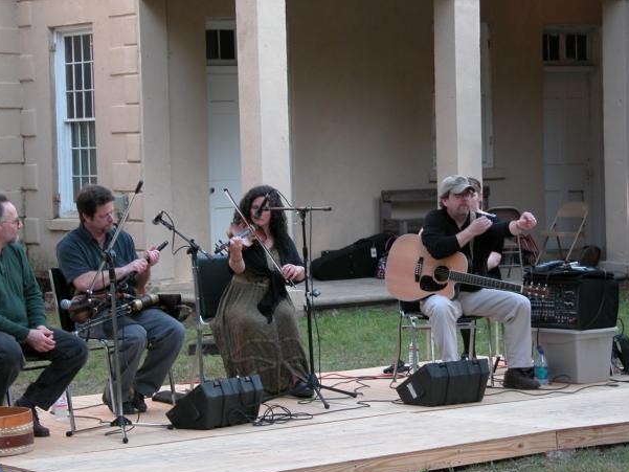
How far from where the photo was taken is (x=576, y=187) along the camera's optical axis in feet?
78.1

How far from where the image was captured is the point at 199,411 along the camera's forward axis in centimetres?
1022

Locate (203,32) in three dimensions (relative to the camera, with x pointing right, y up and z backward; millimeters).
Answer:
(-1065, 1948, -19565)

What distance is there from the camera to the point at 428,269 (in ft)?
38.9

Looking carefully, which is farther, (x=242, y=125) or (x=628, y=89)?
(x=628, y=89)

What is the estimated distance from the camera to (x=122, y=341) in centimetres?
1075

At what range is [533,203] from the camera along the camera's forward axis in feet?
76.1

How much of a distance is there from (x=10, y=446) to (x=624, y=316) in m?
8.75

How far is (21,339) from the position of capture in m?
9.99

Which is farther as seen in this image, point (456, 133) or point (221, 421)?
point (456, 133)

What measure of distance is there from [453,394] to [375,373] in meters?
1.94

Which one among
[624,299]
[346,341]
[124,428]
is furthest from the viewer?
[624,299]

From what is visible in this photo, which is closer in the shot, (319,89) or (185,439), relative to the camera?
(185,439)

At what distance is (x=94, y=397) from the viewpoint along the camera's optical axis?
39.5 feet

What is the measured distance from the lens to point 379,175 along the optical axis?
2157 cm

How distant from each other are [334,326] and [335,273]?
141 inches

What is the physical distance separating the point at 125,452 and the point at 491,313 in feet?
10.2

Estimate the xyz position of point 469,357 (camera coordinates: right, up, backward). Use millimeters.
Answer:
(934, -732, -12282)

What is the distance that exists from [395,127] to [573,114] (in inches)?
118

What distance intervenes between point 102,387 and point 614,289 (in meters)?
3.37

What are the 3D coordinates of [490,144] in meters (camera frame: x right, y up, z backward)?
(1.96, 1.02, -22.77)

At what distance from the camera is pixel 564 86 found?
23.7m

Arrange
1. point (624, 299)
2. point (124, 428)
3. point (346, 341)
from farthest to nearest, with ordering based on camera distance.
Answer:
1. point (624, 299)
2. point (346, 341)
3. point (124, 428)
